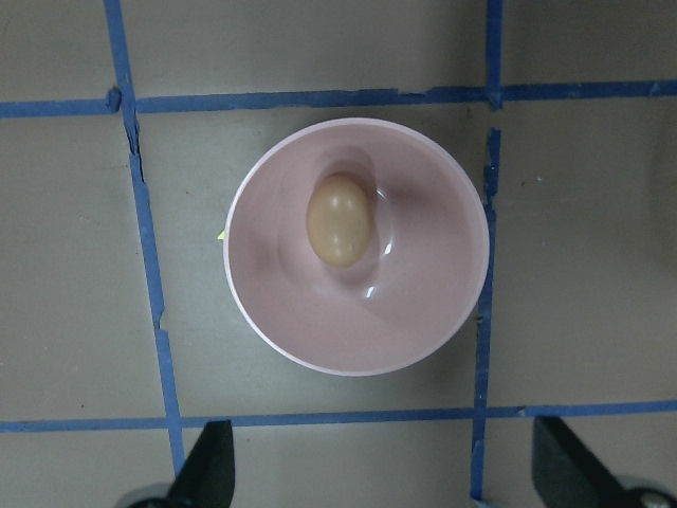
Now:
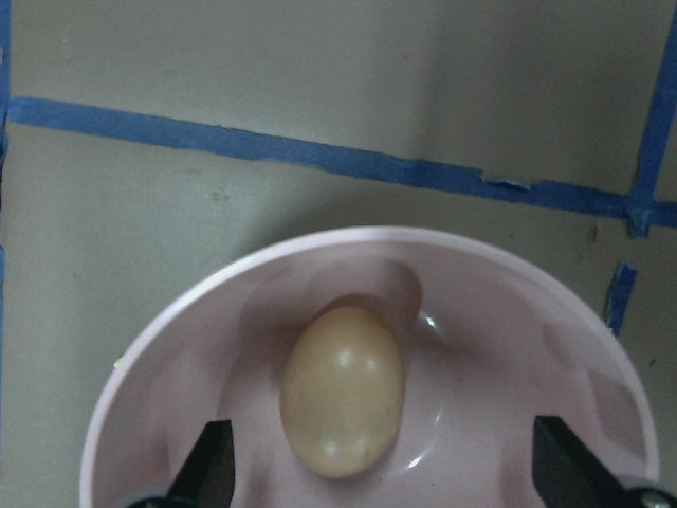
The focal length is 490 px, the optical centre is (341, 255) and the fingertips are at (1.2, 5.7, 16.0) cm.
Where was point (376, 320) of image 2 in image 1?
[348, 179]
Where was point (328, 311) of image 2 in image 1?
[324, 182]
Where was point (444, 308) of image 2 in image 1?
[387, 169]
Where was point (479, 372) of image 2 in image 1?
[415, 202]
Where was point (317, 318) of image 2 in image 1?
[319, 187]
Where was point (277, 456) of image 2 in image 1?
[313, 268]
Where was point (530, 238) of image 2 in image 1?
[431, 122]
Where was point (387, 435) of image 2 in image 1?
[364, 238]
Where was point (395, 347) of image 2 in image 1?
[361, 191]
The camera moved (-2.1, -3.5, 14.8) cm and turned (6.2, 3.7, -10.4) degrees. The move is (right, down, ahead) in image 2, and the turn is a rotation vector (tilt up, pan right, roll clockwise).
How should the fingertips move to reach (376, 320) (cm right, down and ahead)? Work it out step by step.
In image 1: (348, 179)
Lens distortion: small
Corrected for the turn = (348, 179) rotated by (-6.2, -3.7, 10.4) degrees = (325, 232)
Parallax in y = 232 - 320 = -88 px
Pixels from centre = 232 - 255 = -23 px
Depth = (focal length × move down - pixels from centre × move ahead) / parallax = (490 × (-3.5) - (-23) × 14.8) / (-88) = (-1715 - (-340.4)) / (-88) = -1374.6 / (-88) = 15.6 cm
Right of the camera = (x - centre x) × depth / focal length = (376 - 341) × 15.6 / 490 = 1.1 cm
Down from the camera = (y - centre y) × depth / focal length = (320 - 255) × 15.6 / 490 = 2.1 cm
Offset = (right, down, depth) - fingertips = (1.1, 2.1, 15.6) - (1.2, 5.7, 16.0) = (-0.1, -3.6, -0.4) cm
Between the fingers? no
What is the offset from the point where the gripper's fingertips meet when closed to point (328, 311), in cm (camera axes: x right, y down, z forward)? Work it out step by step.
In image 1: (324, 182)
Lens distortion: small
Corrected for the turn = (324, 182) rotated by (-6.2, -3.7, 10.4) degrees = (301, 230)
Parallax in y = 230 - 311 = -81 px
Pixels from centre = 230 - 255 = -25 px
Depth = (focal length × move down - pixels from centre × move ahead) / parallax = (490 × (-3.5) - (-25) × 14.8) / (-81) = (-1715 - (-370)) / (-81) = -1345 / (-81) = 16.6 cm
Right of the camera = (x - centre x) × depth / focal length = (328 - 341) × 16.6 / 490 = -0.4 cm
Down from the camera = (y - centre y) × depth / focal length = (311 - 255) × 16.6 / 490 = 1.9 cm
Offset = (right, down, depth) - fingertips = (-0.4, 1.9, 16.6) - (1.2, 5.7, 16.0) = (-1.6, -3.8, 0.6) cm
Between the fingers? no
